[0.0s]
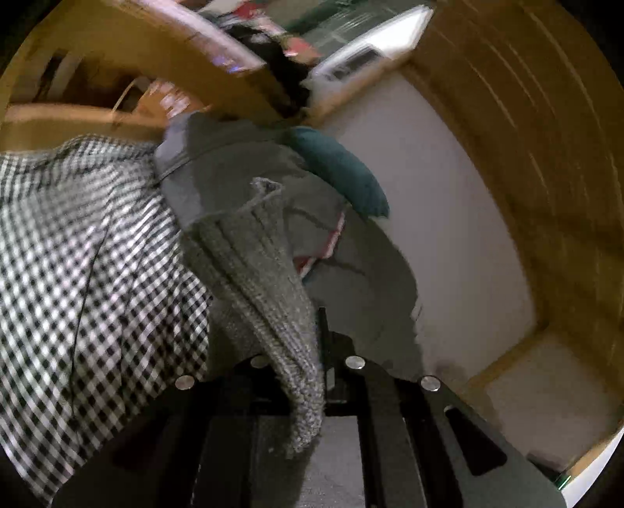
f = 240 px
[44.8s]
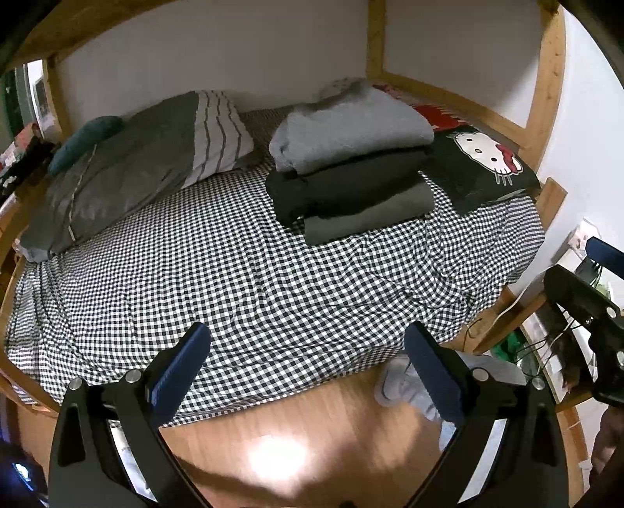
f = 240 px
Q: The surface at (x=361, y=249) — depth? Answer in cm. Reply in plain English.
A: Roughly 45.4 centimeters.
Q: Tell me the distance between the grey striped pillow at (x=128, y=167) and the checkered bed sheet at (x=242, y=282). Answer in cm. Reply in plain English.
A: Straight line: 75.3 centimeters.
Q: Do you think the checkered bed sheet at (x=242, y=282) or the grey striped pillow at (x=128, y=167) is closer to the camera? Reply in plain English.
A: The checkered bed sheet.
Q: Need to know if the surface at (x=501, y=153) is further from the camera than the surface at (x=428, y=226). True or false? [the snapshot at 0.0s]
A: false
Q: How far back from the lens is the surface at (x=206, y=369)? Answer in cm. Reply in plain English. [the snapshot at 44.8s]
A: 35.2 centimeters or so.
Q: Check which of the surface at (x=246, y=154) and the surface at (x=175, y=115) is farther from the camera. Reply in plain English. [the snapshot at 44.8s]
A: My answer is the surface at (x=175, y=115).
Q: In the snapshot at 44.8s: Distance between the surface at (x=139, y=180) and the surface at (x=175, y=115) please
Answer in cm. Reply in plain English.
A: It's about 54.1 centimeters.
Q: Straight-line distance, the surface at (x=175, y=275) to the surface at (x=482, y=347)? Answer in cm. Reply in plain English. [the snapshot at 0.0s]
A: Around 162.2 centimeters, point to point.
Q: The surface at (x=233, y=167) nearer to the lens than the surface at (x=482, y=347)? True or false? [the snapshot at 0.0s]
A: true
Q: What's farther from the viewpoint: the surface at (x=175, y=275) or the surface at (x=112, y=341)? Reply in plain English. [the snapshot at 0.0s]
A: The surface at (x=175, y=275), by depth.
